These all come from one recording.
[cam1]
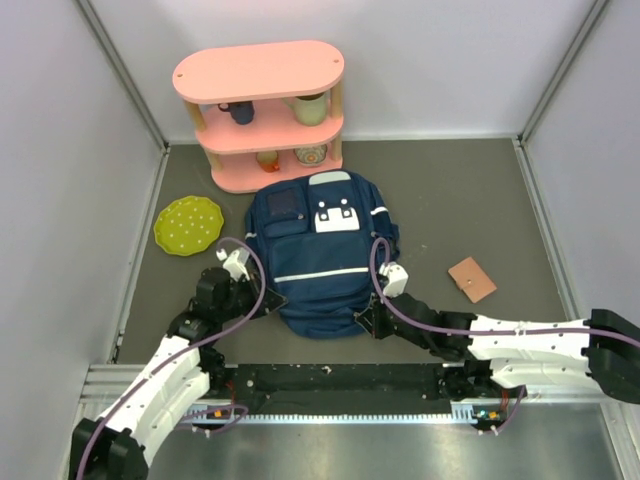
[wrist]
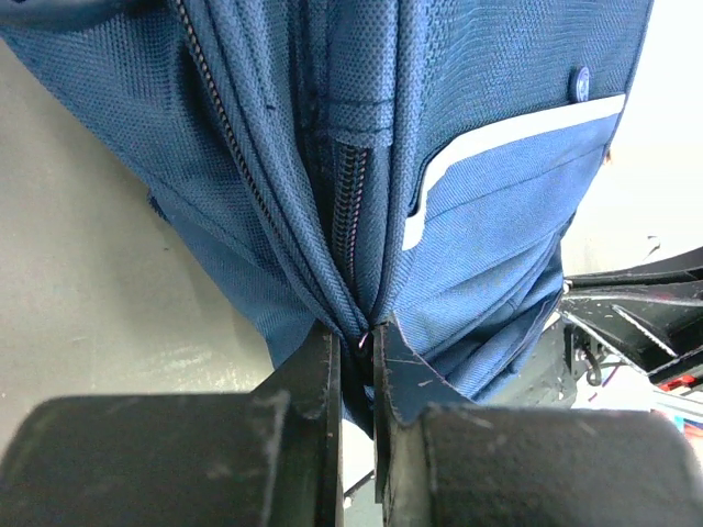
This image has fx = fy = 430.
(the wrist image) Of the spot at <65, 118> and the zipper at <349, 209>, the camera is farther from the spot at <65, 118>.
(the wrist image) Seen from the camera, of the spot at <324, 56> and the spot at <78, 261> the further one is the spot at <78, 261>.
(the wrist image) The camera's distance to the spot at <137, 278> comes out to 15.5 centimetres.
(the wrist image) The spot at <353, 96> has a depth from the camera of 8.8 centimetres.
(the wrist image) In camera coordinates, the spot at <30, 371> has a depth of 13.6 centimetres.
